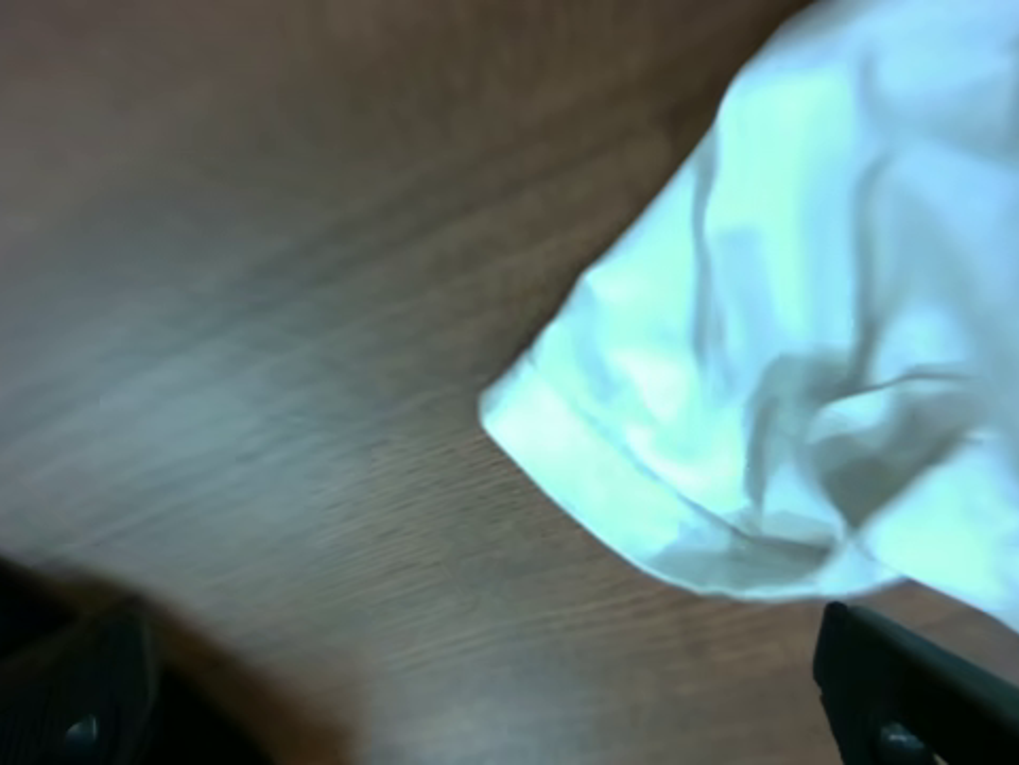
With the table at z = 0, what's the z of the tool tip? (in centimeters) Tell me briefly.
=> The tool tip's height over the table is 10.0 centimeters.
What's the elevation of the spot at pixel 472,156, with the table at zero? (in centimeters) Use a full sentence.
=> Measured up from the table, the spot at pixel 472,156 is at 0.0 centimeters.
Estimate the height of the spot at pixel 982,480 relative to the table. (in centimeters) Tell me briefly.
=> The spot at pixel 982,480 is 2.2 centimeters above the table.
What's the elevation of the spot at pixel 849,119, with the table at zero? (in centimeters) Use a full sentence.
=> Measured up from the table, the spot at pixel 849,119 is at 1.9 centimeters.
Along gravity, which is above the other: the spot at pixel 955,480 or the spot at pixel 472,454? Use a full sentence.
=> Of the spot at pixel 955,480 and the spot at pixel 472,454, the spot at pixel 955,480 is higher.
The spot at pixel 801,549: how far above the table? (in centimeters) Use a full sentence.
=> Relative to the table, the height of the spot at pixel 801,549 is 1.5 centimeters.
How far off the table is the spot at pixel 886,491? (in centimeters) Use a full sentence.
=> Relative to the table, the height of the spot at pixel 886,491 is 2.0 centimeters.
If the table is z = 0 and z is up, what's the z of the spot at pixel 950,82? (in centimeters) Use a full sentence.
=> Measured up from the table, the spot at pixel 950,82 is at 2.0 centimeters.
